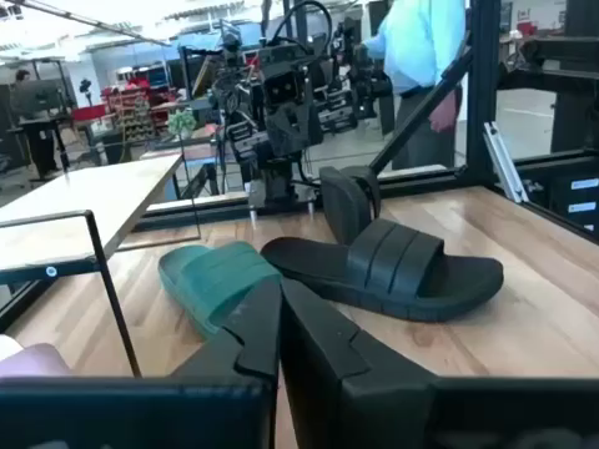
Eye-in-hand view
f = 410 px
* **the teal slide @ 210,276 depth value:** 42.3 centimetres
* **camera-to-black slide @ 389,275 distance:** 40.3 centimetres
